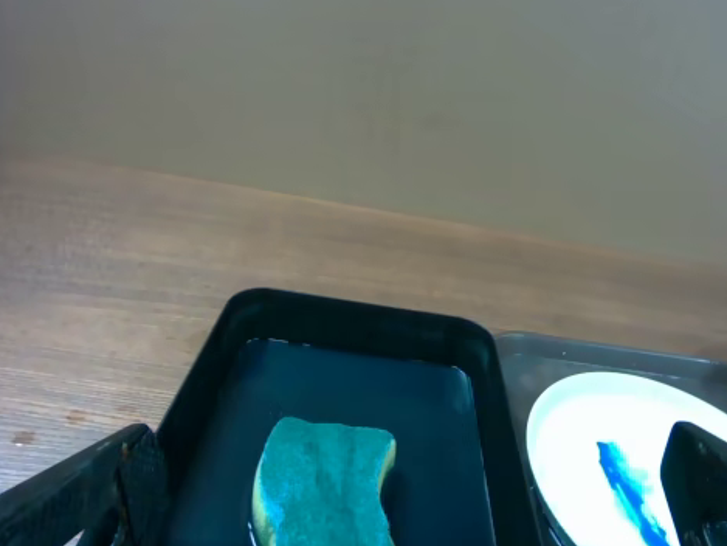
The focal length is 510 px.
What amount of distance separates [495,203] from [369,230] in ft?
0.530

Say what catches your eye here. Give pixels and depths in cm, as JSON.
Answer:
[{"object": "sponge", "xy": [323, 481], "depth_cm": 24.4}]

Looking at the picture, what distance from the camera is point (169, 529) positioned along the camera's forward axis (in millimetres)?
246

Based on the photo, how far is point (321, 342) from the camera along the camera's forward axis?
370 millimetres

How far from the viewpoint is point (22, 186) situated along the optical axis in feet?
1.751

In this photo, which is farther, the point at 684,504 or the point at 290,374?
the point at 290,374

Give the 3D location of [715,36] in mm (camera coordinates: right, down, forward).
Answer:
(368, -248, 487)

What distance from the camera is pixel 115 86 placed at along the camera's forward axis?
1.845 feet

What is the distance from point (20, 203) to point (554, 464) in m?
0.516

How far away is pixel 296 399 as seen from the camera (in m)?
0.328

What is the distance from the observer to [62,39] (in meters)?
0.541

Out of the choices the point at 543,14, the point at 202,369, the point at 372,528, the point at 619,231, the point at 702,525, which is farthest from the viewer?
the point at 619,231

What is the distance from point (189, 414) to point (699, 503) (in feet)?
0.832

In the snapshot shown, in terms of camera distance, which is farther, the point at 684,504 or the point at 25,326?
the point at 25,326

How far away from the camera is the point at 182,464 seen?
270 millimetres

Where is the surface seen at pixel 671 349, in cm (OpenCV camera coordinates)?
(28.6, 7.1, 43.8)

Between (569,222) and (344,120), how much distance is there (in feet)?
0.985

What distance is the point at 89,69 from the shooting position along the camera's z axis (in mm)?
555
